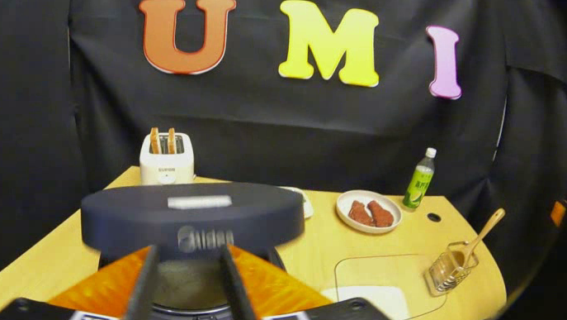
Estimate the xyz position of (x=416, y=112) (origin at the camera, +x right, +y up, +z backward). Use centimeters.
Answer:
(49.8, 17.4, -85.3)

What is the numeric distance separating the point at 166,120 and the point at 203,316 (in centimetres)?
71.7

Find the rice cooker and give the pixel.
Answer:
(191, 287)

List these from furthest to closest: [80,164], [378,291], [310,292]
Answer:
[80,164]
[378,291]
[310,292]

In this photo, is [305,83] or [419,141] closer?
[305,83]

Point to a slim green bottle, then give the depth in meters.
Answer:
[420,179], 0.703 meters

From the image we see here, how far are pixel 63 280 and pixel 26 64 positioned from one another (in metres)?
0.705

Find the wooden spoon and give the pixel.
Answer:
[474, 243]

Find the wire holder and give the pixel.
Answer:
(443, 269)

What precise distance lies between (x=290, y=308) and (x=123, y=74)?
2.843 ft

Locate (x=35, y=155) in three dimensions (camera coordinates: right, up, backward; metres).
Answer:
(-0.775, -0.002, -0.557)

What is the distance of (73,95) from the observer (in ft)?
2.156

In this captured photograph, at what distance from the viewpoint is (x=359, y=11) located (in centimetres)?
73.8

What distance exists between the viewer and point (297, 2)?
0.706 metres

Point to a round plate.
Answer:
[368, 212]

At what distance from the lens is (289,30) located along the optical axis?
742 millimetres

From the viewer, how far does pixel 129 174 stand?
0.726 m

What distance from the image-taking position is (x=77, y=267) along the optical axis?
329 mm

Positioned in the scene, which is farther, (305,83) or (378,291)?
(305,83)

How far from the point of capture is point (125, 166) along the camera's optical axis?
2.682 feet

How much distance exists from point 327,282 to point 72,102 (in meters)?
0.964

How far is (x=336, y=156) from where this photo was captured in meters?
0.902
